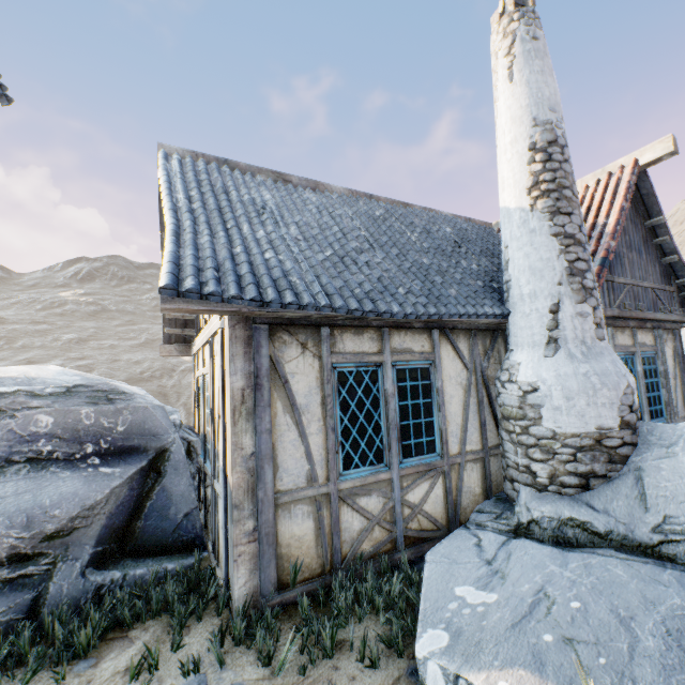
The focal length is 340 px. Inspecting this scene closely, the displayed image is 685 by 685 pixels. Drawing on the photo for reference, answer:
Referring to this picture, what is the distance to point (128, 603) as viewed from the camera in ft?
11.2

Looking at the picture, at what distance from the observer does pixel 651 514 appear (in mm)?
3521

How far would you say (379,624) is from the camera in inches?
125

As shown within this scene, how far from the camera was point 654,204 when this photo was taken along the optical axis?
6.52m

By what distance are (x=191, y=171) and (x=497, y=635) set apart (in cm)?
633

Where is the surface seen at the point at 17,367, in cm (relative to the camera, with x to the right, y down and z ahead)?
(-534, 41, 563)

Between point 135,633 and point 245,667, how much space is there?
127cm

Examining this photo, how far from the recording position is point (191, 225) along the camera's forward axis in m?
3.94

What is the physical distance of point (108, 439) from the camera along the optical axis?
448 cm

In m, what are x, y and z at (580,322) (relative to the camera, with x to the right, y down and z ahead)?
(3.08, -0.26, 4.43)

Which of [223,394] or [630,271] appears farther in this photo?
[630,271]

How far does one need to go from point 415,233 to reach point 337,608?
229 inches

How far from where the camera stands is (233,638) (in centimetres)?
308

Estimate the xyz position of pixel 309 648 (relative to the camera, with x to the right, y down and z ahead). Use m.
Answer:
(-0.27, 2.53, 2.83)

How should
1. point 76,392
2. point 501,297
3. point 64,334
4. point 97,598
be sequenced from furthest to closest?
point 64,334
point 501,297
point 76,392
point 97,598

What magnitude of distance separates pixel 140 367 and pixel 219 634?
47.2 m

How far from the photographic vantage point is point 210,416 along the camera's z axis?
4.53 metres

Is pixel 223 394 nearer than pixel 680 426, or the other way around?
pixel 223 394

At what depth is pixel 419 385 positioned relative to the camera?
15.2 ft

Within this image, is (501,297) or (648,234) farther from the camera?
(648,234)

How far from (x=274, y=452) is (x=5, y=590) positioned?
112 inches

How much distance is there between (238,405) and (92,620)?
7.61 feet

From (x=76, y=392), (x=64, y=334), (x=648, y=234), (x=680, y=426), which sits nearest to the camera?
(x=680, y=426)
